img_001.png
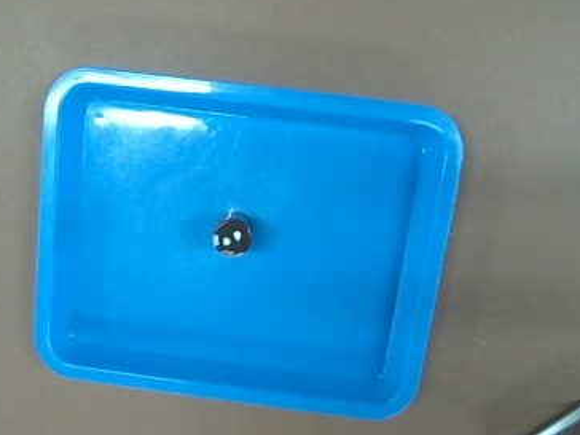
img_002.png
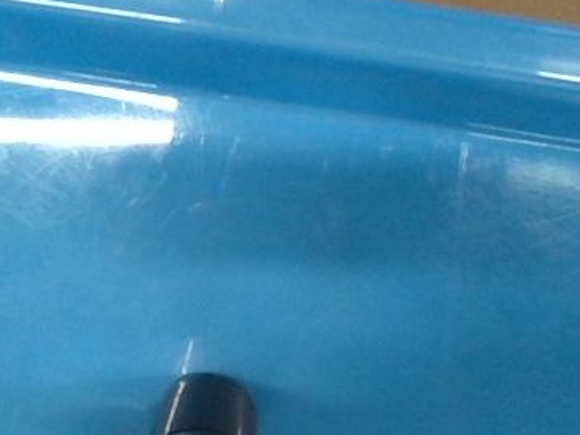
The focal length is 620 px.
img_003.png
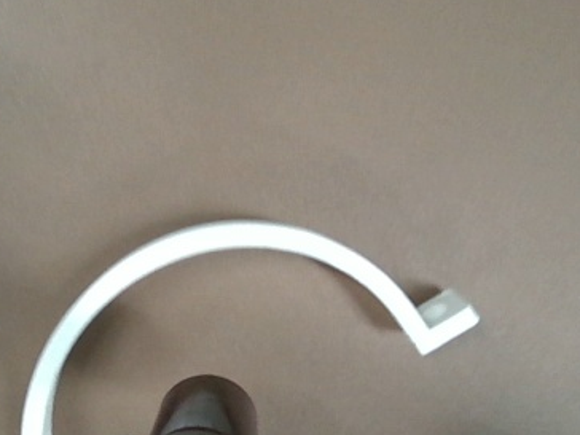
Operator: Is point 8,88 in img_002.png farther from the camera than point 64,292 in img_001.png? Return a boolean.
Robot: false
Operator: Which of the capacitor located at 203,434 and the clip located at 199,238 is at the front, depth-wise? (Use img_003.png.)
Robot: the capacitor
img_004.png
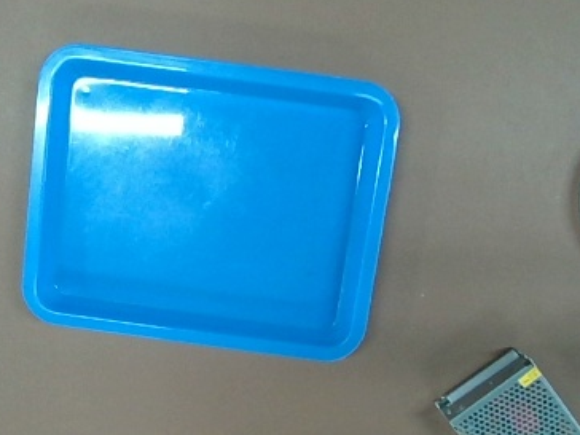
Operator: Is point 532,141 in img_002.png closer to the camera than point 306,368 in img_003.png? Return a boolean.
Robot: true
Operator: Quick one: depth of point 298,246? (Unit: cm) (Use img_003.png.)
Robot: around 22.0 cm
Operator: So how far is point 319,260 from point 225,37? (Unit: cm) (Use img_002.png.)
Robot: around 6.9 cm
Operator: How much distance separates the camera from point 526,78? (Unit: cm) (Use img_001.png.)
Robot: around 52.3 cm
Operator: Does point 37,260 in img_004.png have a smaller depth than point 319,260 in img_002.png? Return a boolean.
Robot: false
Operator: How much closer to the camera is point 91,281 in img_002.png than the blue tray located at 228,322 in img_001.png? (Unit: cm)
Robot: 37.0 cm
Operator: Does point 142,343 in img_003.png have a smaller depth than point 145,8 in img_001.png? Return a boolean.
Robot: true
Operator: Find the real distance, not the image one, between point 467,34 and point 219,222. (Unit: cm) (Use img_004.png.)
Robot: around 29.5 cm
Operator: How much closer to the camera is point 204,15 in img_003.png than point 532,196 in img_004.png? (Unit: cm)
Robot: 39.9 cm
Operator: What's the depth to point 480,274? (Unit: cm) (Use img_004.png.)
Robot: around 63.2 cm
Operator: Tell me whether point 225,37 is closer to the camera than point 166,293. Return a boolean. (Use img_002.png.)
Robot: true
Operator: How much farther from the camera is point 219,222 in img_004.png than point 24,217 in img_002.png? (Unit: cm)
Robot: 43.5 cm
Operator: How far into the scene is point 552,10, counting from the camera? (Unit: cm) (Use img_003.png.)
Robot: around 25.6 cm
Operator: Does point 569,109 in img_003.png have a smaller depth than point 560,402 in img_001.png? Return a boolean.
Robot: true
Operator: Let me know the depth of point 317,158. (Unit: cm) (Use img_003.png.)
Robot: around 24.1 cm
